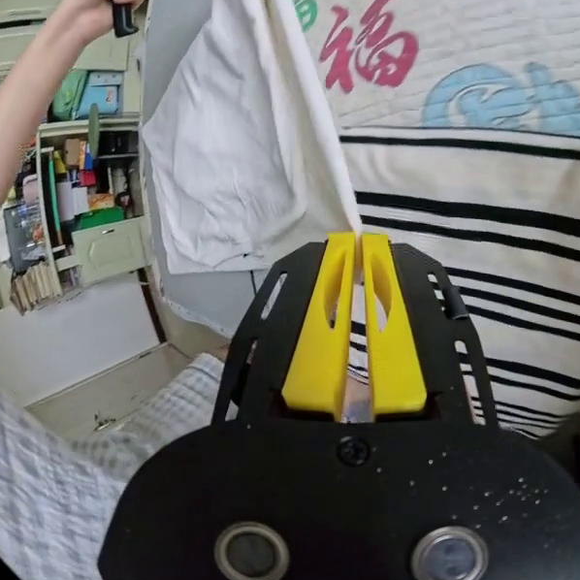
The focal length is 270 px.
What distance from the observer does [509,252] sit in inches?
6.18

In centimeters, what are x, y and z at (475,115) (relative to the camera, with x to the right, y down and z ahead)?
(13.4, -12.8, 14.2)

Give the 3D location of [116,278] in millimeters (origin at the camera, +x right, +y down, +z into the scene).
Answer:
(-1643, -44, 2375)

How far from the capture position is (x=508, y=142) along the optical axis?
12.6 cm

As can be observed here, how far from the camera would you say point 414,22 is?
13.8 cm

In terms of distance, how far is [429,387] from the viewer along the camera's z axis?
0.196 feet

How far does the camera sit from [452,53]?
0.432 feet

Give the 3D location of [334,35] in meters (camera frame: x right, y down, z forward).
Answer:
(0.029, -0.248, 0.192)

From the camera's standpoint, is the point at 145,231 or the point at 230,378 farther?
the point at 145,231

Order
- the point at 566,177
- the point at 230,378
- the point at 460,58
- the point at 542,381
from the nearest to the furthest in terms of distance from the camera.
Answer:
the point at 230,378, the point at 566,177, the point at 460,58, the point at 542,381

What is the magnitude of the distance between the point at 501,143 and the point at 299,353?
189 millimetres

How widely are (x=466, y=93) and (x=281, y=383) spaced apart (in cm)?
22.6

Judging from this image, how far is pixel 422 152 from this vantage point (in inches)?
6.55

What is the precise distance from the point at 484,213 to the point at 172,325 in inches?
105.65

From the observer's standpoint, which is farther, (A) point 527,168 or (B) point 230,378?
(A) point 527,168

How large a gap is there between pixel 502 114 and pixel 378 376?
205mm

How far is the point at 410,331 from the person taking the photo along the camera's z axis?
0.236 ft

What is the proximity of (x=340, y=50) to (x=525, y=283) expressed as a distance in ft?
0.890

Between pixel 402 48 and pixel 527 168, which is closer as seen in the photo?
pixel 527 168

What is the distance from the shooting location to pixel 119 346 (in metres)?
2.499

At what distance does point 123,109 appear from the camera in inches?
65.05

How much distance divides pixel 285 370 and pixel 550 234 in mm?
198

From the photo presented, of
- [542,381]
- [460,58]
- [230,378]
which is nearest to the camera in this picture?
[230,378]
